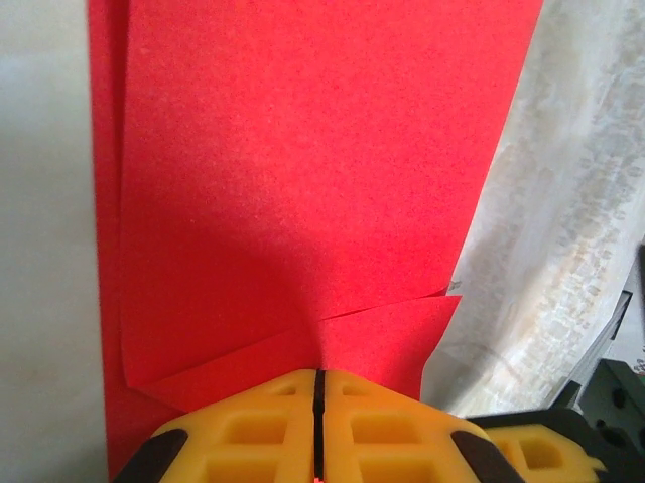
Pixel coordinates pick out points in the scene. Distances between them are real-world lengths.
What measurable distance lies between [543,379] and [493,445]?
0.954 ft

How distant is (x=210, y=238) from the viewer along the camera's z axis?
0.209 feet

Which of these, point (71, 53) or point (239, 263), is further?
point (239, 263)

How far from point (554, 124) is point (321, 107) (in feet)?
0.39

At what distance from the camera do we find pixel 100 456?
0.06m

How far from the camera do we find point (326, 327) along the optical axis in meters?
0.09

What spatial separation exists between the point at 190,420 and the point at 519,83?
0.404 ft

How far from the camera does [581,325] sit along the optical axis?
34.0cm

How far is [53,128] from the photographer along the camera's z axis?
0.04 meters

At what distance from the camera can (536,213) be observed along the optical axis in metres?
0.17

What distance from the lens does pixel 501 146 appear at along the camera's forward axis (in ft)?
0.40

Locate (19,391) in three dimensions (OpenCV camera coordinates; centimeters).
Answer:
(-3.8, 1.9, 5.1)

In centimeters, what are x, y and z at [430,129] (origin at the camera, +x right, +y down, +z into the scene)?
(2.7, -2.7, 9.3)

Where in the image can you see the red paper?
(301, 180)

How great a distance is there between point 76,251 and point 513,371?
0.24m

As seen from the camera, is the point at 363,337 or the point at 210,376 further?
the point at 363,337

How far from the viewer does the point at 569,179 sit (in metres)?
0.18

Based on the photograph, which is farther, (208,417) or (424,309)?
(424,309)
